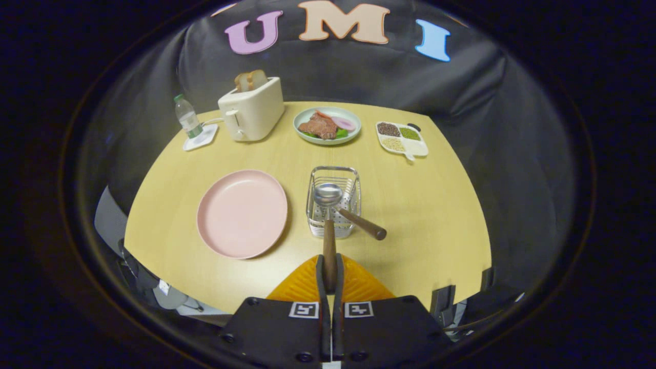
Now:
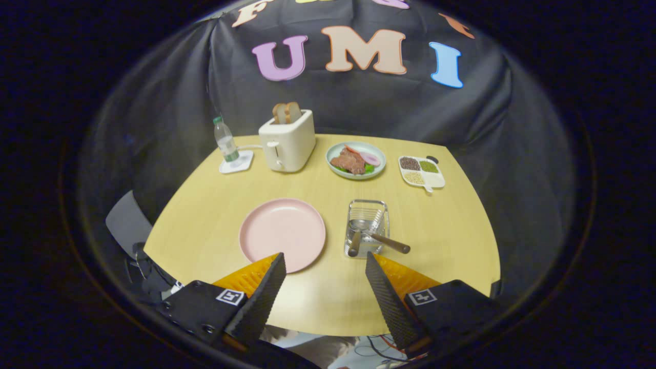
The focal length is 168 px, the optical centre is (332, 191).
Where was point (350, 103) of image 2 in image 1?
[324, 70]
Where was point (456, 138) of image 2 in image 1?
[441, 109]
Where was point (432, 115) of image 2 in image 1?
[414, 83]
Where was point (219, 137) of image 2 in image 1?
[181, 114]
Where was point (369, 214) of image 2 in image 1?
[337, 184]
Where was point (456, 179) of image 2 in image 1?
[440, 148]
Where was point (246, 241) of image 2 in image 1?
[205, 222]
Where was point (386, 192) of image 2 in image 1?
[361, 159]
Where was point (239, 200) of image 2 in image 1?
[200, 177]
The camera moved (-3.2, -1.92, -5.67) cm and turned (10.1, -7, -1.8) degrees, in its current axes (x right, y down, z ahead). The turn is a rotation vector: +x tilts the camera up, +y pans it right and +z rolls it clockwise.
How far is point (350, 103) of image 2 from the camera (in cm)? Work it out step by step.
Match in image 1: (324, 70)
Lens distortion: too large to triangulate
Estimated depth ≈ 69.3 cm
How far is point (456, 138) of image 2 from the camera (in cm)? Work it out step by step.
Match in image 1: (441, 109)
Lens distortion: too large to triangulate
Estimated depth ≈ 62.8 cm
